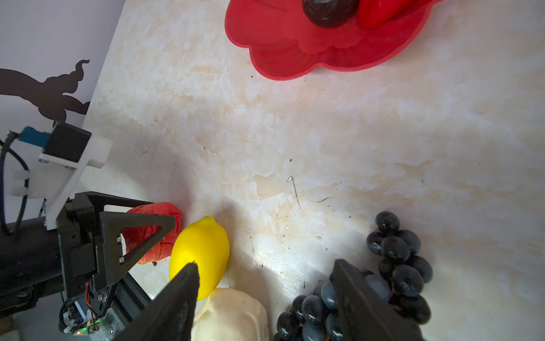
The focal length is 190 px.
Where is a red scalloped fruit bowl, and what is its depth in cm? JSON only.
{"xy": [292, 46], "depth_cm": 24.3}
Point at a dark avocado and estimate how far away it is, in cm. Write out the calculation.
Location: (328, 13)
Edge pixels: (305, 13), (355, 13)
Apparent size = 355 - 305 = 50 px
Physical size ≈ 5.3 cm
Depth = focal length · physical size / apparent size = 190 · 5.3 / 50 = 20.1 cm
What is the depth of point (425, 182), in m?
0.169
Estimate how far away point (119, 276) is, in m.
0.195
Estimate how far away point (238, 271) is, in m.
0.235
